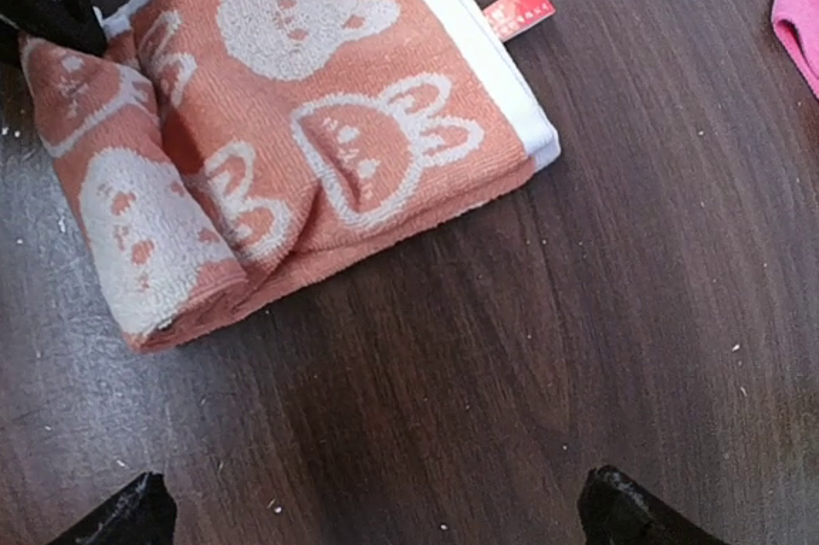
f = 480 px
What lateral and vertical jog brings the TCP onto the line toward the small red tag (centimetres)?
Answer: right 6 cm, up 11 cm
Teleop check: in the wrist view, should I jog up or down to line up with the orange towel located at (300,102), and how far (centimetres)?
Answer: up 7 cm
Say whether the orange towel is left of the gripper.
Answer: yep
